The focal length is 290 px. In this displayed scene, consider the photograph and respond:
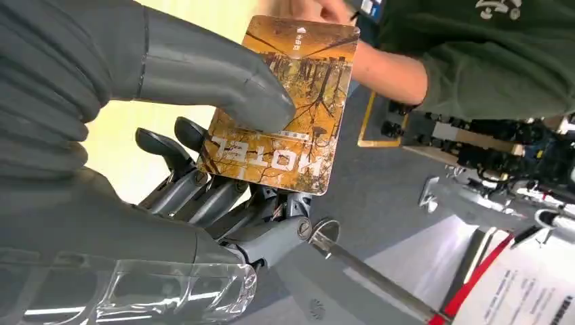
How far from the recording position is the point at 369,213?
245.8cm

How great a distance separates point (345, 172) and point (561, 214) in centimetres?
113.5

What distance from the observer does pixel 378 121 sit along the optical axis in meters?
2.059

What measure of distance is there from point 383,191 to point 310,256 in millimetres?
1278

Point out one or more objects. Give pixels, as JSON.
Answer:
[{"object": "orange-brown card", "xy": [312, 93]}]

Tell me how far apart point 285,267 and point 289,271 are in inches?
1.23

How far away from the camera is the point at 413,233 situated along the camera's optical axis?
3.489m

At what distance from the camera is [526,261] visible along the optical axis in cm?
530.7

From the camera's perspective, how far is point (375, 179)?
232.0cm

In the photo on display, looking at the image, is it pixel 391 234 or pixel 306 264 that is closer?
pixel 306 264

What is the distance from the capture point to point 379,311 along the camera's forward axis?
3.760ft

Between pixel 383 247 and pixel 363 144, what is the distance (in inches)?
56.42

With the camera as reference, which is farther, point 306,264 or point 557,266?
point 557,266

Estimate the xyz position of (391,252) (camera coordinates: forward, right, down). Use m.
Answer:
(3.184, 1.128, 0.956)

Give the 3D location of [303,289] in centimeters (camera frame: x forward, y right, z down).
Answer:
(132.8, 6.9, 56.5)

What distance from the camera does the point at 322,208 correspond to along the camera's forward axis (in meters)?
1.950

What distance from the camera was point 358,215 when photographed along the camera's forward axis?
233.0 centimetres
